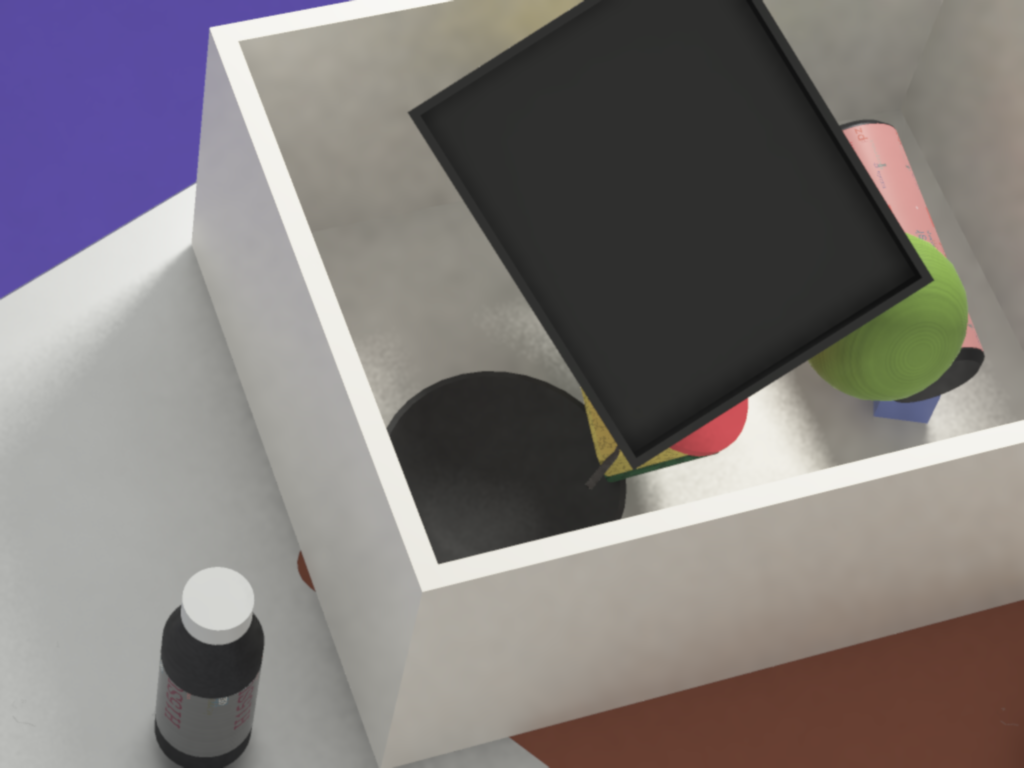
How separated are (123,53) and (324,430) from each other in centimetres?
124.9

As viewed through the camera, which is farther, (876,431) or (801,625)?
(876,431)

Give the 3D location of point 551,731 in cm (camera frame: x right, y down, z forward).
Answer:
(1.8, 16.0, 138.9)

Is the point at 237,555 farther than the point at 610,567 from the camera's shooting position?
Yes

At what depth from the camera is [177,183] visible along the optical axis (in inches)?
96.46

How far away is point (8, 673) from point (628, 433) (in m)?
0.301

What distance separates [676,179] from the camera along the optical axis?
52.31 inches

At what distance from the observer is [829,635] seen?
141.5 cm

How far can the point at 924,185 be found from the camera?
1587 millimetres

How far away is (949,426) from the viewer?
59.34 inches

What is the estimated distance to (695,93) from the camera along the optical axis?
1.326 meters

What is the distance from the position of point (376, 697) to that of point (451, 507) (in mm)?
129

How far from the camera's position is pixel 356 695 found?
1378mm

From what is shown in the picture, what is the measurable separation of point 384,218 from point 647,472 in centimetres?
20.8

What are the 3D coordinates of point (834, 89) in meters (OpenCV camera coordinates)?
(0.168, -0.154, 1.574)

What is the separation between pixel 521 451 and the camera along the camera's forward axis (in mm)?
1458

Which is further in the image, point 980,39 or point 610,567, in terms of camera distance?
point 980,39

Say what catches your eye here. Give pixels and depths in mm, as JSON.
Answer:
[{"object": "tray", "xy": [671, 206], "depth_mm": 1330}]
